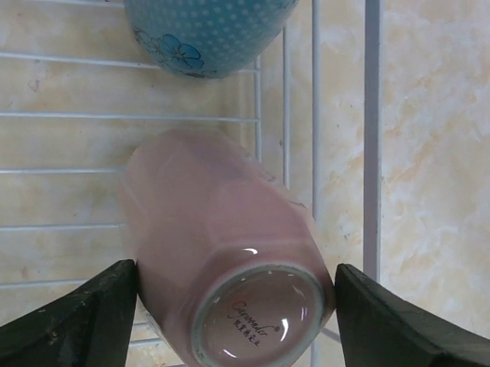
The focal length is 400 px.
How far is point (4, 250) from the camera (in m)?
0.23
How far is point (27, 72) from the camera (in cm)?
22.9
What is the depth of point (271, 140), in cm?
27.3
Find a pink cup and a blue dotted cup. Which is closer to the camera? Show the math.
Pink cup: pixel (205, 223), depth: about 13.1 cm
Blue dotted cup: pixel (205, 32), depth: about 16.7 cm
Compare the depths: 13.1 < 16.7
Closer to the camera: pink cup
